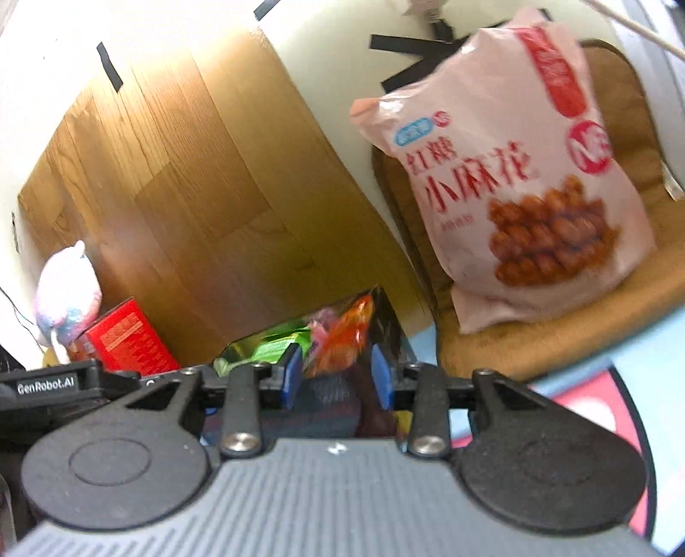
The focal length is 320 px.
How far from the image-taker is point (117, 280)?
0.450 m

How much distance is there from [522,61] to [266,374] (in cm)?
27.7

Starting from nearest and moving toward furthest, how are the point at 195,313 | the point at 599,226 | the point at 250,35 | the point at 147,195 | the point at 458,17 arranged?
the point at 599,226 → the point at 458,17 → the point at 250,35 → the point at 147,195 → the point at 195,313

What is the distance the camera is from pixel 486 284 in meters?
0.253

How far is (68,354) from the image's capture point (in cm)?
35.9

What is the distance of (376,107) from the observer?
0.267 meters

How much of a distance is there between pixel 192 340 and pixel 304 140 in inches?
13.22

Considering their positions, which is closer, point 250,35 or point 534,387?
point 534,387

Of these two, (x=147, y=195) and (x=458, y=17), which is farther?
(x=147, y=195)

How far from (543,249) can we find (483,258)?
0.171ft

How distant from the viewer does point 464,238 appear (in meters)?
0.247

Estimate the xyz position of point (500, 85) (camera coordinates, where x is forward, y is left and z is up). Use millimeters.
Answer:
(196, -133, 151)

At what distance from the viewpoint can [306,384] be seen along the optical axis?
202 mm

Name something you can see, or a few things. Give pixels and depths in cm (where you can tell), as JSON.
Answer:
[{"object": "brown cushion", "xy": [620, 128]}, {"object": "pink plush toy", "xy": [66, 295], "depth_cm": 35.3}, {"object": "orange-red packet", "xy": [346, 330]}, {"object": "pink bag", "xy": [526, 180], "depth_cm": 20.0}]

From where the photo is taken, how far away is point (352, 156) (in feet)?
1.020

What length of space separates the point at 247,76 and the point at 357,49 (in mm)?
122

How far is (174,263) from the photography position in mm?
400

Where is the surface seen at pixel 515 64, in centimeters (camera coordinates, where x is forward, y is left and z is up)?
(18.2, -14.5, 16.7)
